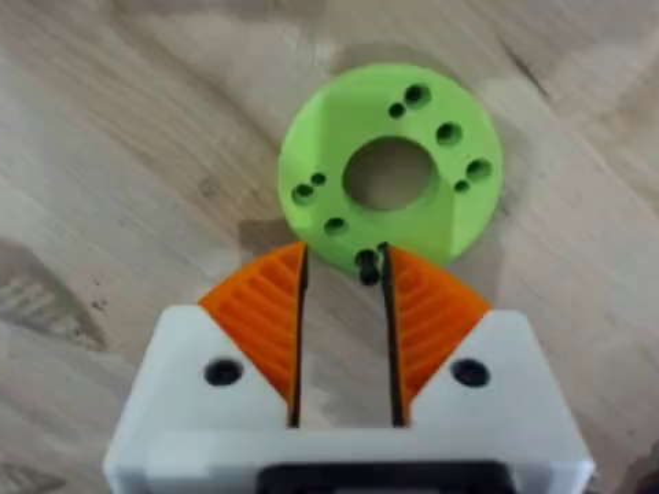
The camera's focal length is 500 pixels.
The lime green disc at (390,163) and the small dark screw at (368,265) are 44 mm apart.
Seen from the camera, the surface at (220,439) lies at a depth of 118 mm.
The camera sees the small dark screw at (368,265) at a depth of 210 mm.
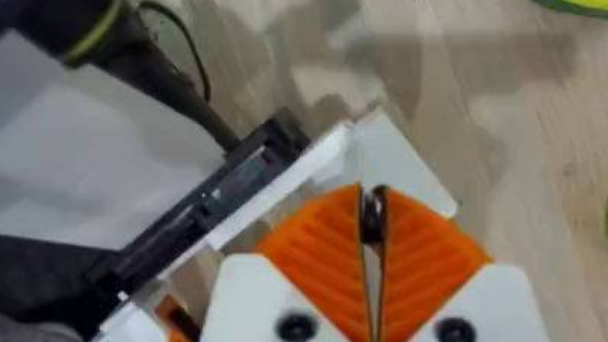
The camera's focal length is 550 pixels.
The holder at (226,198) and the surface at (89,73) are 71 mm apart.
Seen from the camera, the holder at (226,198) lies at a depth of 215 mm.
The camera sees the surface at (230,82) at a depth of 408 mm.
